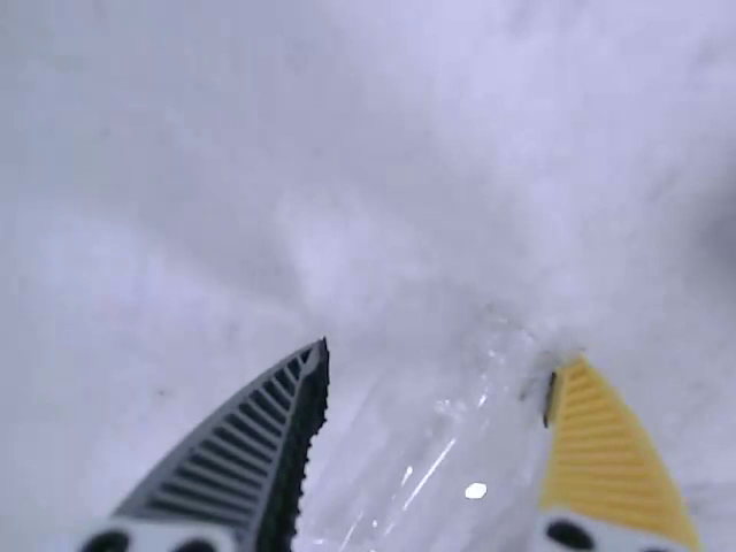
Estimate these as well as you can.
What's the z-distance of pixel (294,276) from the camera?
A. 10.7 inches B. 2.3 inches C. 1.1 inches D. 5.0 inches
D. 5.0 inches
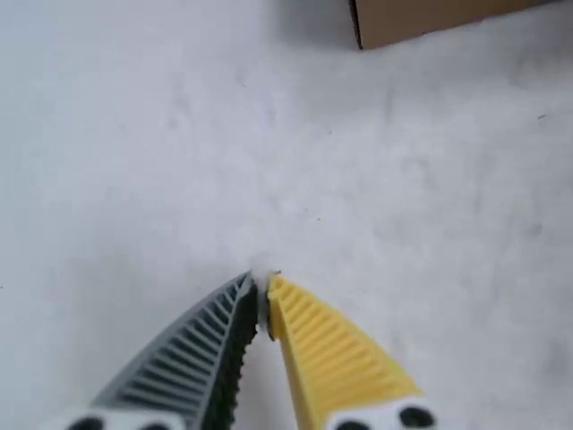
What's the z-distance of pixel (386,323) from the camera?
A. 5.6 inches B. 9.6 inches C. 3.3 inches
A. 5.6 inches
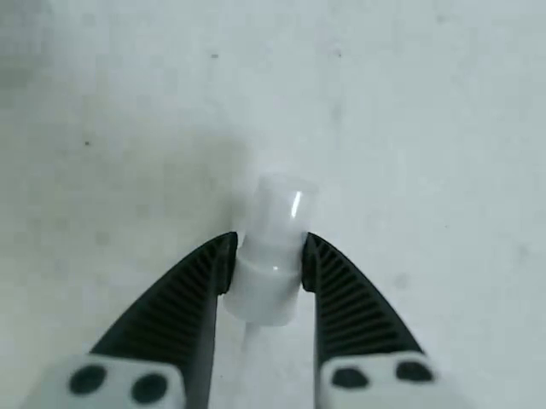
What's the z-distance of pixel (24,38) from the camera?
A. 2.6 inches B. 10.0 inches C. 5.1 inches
C. 5.1 inches
